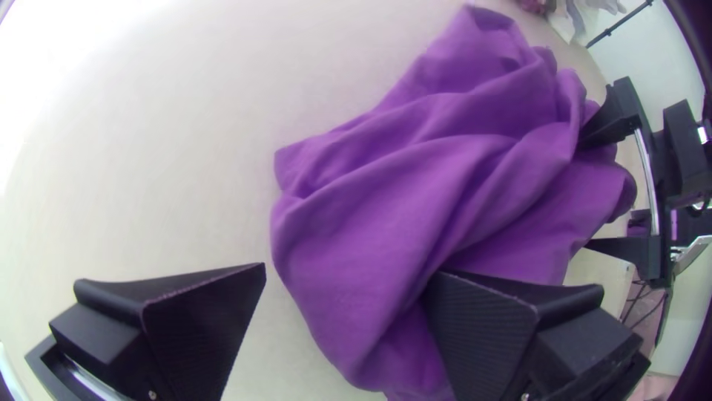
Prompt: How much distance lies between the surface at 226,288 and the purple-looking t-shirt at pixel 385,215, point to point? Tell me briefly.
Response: approx 59 mm

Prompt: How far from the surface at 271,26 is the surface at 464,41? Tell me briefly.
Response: About 139 mm.

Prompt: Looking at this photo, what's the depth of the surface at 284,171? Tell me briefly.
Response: The surface at 284,171 sits about 122 mm away.

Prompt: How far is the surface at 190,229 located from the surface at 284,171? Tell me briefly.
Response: They're about 71 mm apart.

